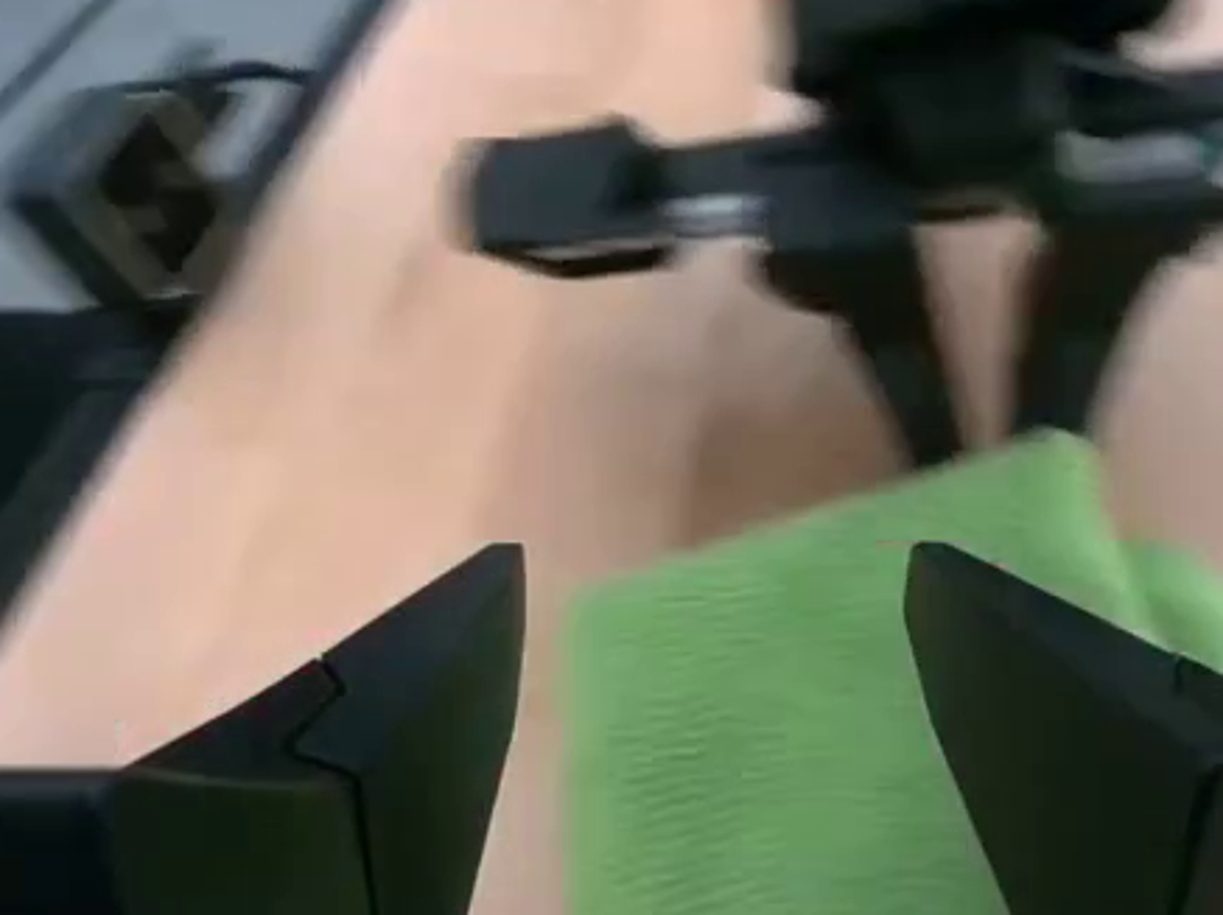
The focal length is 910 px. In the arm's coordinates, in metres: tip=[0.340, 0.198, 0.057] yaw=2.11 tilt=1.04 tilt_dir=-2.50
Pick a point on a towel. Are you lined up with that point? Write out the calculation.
Towel: pixel (877, 670)
Spot straight below the gripper: (764, 698)
Gap right in the picture ≈ 0.018 m
Gap up in the picture ≈ 0.002 m
Picture right, in the arm's axes = (cos(yaw), sin(yaw)) = (cos(2.11), sin(2.11)) = (-0.513, 0.858)
Picture up, in the arm's axes = (-sin(yaw), cos(yaw)) = (-0.858, -0.513)
Move = gap right × picture right + gap up × picture up = 0.018 × (-0.513, 0.858) + 0.002 × (-0.858, -0.513) = (-0.011, 0.014) m
New position = tip + move = (0.340, 0.198) + (-0.011, 0.014) = (0.329, 0.212) m
Length of the move = √((-0.011)² + 0.014²) = 0.018 m
Lined up (within 0.02 m)? 0.018 < 0.02, so yes
